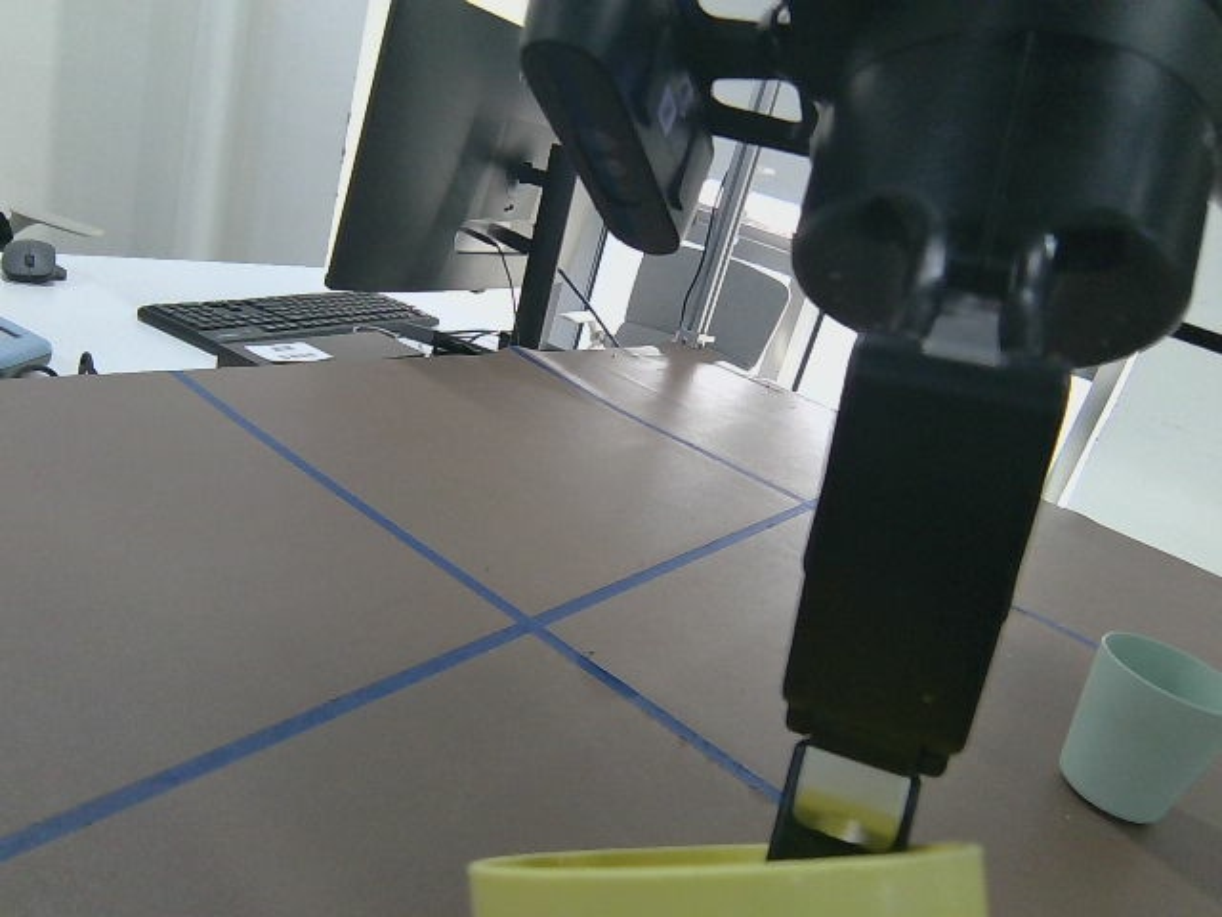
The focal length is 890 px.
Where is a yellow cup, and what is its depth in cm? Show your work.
Position in the image: (936, 879)
Edge pixels: (470, 880), (982, 880)
Span in pixels = 982 - 470 = 512 px
Physical span: about 7.6 cm
Depth = focal length * physical span / span in pixels = 890 * 7.6 / 512 = 13.2 cm
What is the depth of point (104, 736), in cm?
35.4
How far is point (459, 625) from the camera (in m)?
0.495
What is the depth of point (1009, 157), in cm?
14.1
